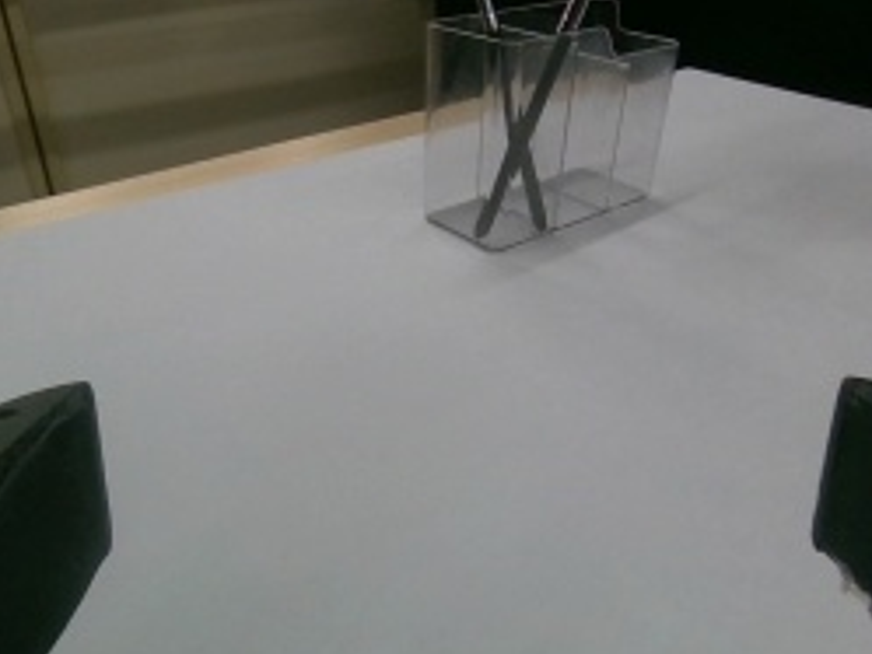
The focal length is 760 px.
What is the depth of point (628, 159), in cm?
40.9
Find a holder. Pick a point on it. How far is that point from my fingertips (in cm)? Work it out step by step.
Where the fingertips would meet: at (451, 411), depth ≈ 11.4 cm
Holder: at (548, 103), depth ≈ 35.1 cm
Forward = object depth - fingertip depth = 35.1 - 11.4 = 23.7 cm
Right of the fingertips ≈ 6.5 cm
Down from the fingertips ≈ -12.7 cm
Total distance = sqrt(forward^2 + right^2 + down^2) = sqrt(23.7^2 + 6.5^2 + (-12.7)^2) = 27.7 cm
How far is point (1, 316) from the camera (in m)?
0.331
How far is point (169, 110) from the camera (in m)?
1.506
